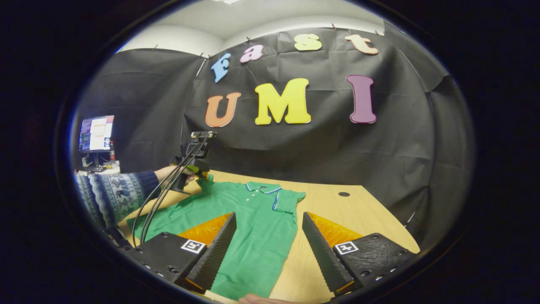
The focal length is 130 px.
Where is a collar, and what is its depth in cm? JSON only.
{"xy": [267, 188], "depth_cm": 57.9}
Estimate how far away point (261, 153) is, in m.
0.79
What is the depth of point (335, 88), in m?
0.57
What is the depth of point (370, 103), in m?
0.49
